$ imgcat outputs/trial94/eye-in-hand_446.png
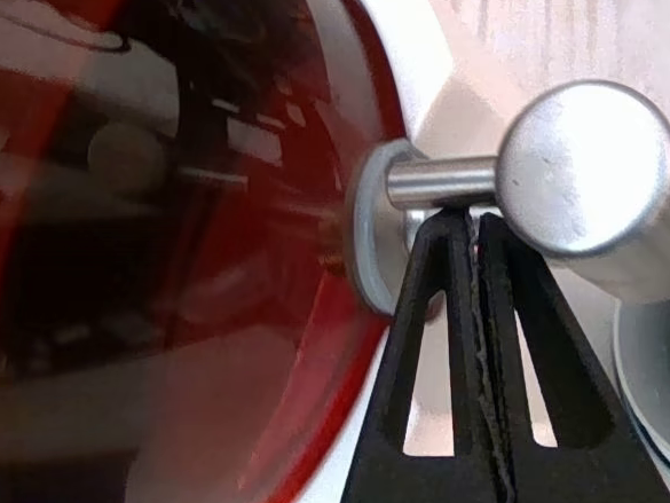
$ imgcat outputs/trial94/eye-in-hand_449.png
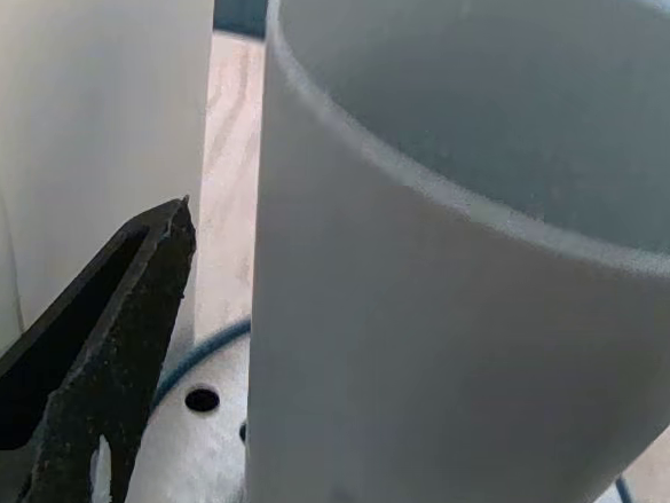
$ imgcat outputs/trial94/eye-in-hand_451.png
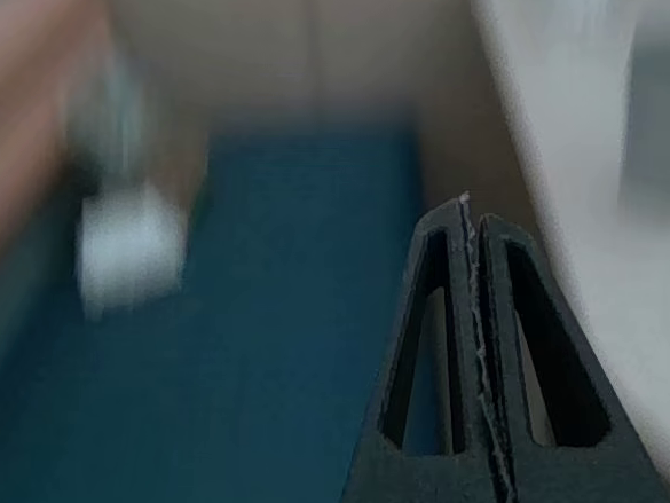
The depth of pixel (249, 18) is 127.8 cm.
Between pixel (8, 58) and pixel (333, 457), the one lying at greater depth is pixel (8, 58).
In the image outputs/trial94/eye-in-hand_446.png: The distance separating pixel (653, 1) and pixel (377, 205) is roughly 31.1 cm.
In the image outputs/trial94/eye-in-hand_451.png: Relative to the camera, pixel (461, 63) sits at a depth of 130.5 cm.
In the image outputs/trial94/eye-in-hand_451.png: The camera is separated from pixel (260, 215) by 102.5 cm.
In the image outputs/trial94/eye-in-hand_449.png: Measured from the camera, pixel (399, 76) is 13.5 cm away.
